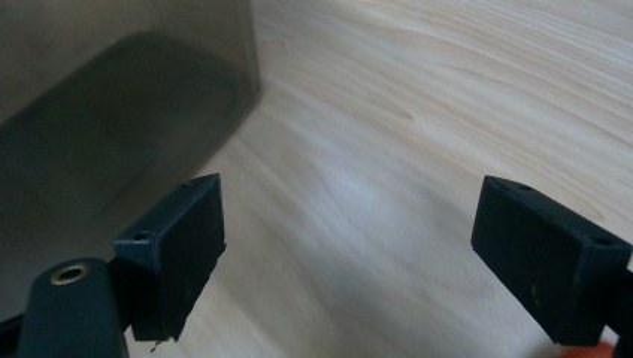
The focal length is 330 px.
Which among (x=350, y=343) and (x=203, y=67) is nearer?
(x=350, y=343)

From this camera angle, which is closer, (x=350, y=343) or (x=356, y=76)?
(x=350, y=343)

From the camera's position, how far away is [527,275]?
0.249ft

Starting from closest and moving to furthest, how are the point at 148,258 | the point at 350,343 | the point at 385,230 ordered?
the point at 148,258 → the point at 350,343 → the point at 385,230

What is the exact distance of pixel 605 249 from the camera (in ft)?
0.200

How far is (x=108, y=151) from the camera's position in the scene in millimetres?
182

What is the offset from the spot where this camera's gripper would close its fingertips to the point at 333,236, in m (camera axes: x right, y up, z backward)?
(-0.001, -0.020, -0.038)

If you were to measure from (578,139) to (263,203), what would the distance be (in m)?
0.166

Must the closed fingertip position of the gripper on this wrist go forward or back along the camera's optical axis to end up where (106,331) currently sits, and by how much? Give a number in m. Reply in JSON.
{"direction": "back", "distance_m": 0.065}

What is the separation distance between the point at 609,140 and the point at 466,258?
0.343 ft

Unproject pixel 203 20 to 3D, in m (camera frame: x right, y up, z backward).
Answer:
(-0.082, 0.116, -0.235)

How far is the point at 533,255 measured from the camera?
74 millimetres

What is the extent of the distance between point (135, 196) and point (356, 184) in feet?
0.373

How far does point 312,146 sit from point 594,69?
17.3cm

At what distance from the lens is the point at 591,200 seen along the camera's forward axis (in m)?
0.151

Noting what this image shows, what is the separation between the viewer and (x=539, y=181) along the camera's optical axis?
0.517 ft

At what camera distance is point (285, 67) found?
0.206 m

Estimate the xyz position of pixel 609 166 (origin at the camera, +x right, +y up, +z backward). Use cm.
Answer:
(14.5, 0.6, -15.9)

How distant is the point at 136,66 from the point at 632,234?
287 mm

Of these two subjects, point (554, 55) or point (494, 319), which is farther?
point (554, 55)

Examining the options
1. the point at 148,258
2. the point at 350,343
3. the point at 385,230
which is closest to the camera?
the point at 148,258

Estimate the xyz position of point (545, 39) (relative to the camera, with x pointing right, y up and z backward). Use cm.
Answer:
(14.6, 8.9, -20.5)

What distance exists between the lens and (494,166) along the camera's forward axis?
0.163m

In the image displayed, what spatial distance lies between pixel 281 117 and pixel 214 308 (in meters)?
0.106

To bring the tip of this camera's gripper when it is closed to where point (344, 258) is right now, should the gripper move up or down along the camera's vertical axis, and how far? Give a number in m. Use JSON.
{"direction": "down", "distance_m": 0.029}

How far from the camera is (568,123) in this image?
6.82 inches

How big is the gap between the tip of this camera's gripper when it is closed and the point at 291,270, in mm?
50
